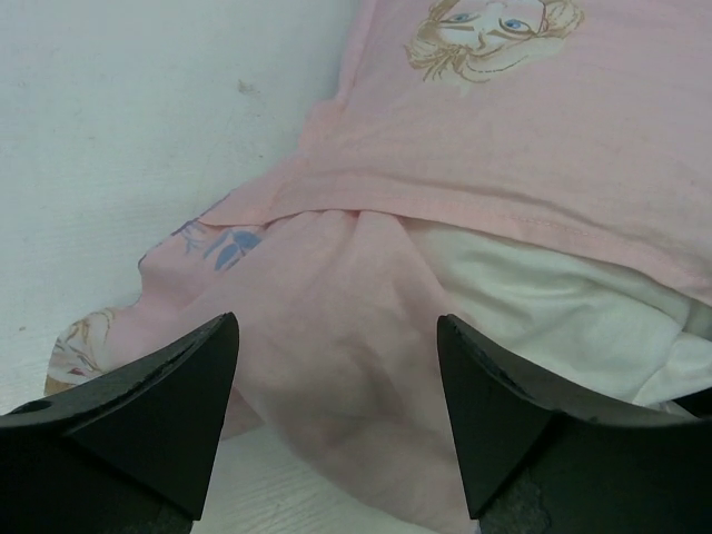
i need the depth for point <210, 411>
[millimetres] 120 mm
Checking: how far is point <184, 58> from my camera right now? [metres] 0.364 m
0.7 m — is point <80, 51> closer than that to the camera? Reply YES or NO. YES
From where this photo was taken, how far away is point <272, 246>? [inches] 6.9 in
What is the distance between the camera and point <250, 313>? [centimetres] 16.7 cm
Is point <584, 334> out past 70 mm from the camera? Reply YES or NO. YES
